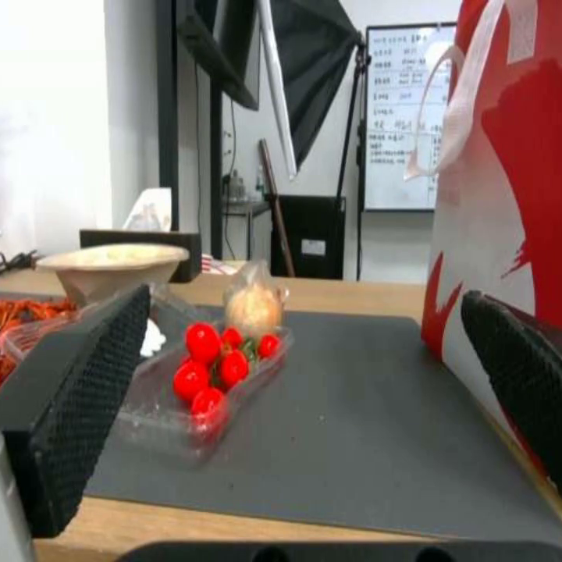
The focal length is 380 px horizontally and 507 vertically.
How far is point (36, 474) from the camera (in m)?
0.071
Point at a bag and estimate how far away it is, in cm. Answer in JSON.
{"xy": [540, 213], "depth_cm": 26.9}
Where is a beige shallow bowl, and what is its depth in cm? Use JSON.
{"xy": [92, 274], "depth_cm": 52.0}
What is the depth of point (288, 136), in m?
1.303
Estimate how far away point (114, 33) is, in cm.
86.7
